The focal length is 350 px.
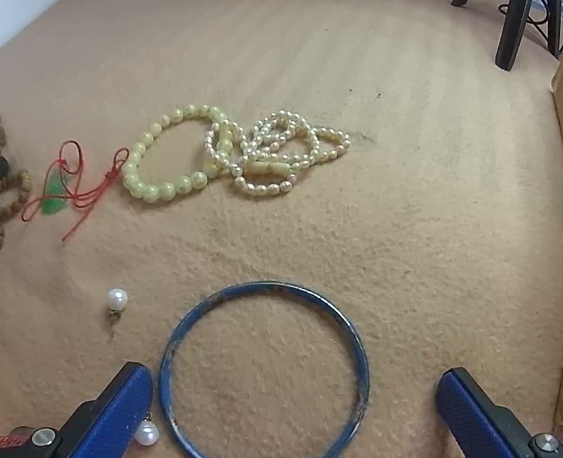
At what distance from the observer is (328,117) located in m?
0.168

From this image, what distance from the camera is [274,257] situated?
0.418 feet

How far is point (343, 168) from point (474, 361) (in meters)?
0.095

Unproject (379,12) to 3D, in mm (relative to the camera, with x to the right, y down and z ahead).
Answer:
(81, -189, 247)

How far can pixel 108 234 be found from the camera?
0.138 metres

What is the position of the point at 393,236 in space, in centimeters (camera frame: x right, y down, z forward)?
(4.3, 0.2, 13.0)

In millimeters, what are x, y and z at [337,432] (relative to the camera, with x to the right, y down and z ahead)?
(17, 63, 94)

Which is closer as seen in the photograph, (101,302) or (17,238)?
(101,302)

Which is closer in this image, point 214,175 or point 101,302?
point 101,302

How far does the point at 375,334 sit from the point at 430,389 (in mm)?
28

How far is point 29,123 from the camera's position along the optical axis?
0.195 metres

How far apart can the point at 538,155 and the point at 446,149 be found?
6.4 cm

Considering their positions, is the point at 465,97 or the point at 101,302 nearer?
the point at 101,302

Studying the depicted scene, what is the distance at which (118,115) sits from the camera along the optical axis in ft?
0.599

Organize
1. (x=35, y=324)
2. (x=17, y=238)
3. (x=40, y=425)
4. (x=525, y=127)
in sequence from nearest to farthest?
1. (x=40, y=425)
2. (x=35, y=324)
3. (x=17, y=238)
4. (x=525, y=127)

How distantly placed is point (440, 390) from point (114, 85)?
0.818 ft

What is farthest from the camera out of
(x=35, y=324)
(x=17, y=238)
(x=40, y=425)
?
(x=17, y=238)

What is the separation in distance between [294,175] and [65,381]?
0.413ft

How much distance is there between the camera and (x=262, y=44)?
0.213 metres

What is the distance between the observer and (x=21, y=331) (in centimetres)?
11.6

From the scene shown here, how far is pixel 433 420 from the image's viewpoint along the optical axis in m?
0.093

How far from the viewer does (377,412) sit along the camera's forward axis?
3.78 inches

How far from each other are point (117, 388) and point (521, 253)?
16.0 centimetres
